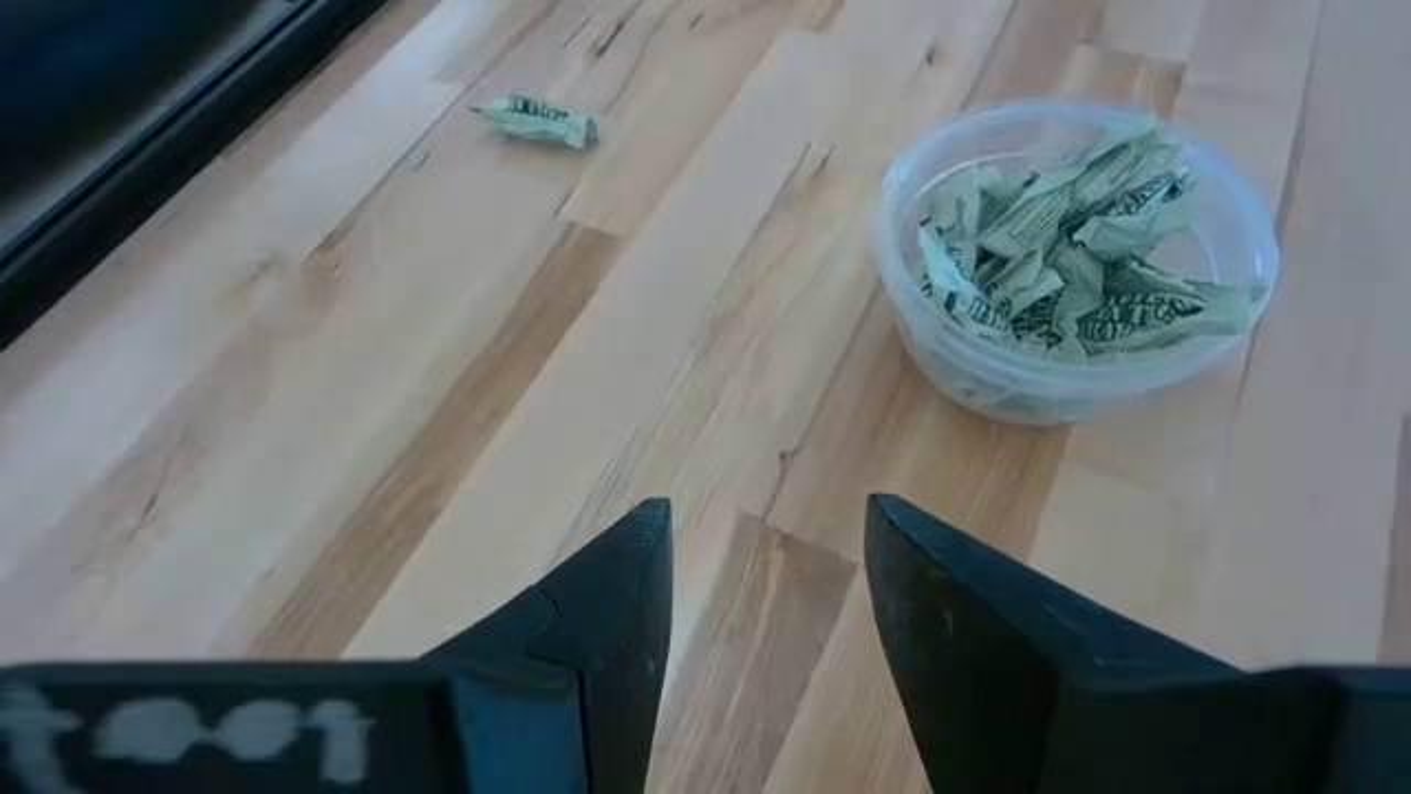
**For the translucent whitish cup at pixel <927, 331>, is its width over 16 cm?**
No.

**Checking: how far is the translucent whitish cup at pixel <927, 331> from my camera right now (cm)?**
19.5 cm.

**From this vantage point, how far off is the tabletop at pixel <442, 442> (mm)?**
253 mm.

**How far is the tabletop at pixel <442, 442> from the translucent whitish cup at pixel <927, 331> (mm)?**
169 mm.

